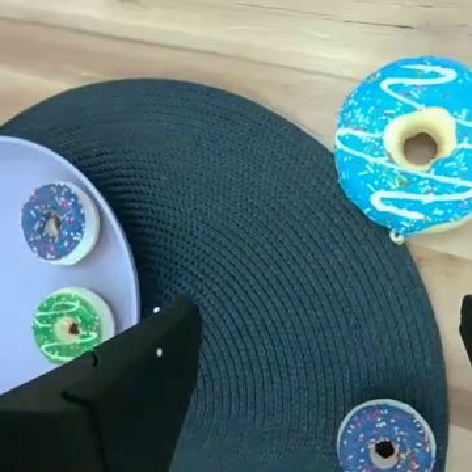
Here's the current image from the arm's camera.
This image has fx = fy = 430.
<question>Should a stitched panorama frame go on the right or left edge to reveal more space on the purple donut at (54,219)'s side of the gripper?
[1] left
[2] right</question>
<answer>1</answer>
<question>Which way, left or right, is the wrong direction to pan the camera to centre the green donut at (70,325)?
[1] right
[2] left</question>
<answer>1</answer>
<question>If I pad the canvas so the purple donut at (54,219) ends up centred, which side needs the extra padding, left or right?
[1] right
[2] left</question>
<answer>2</answer>
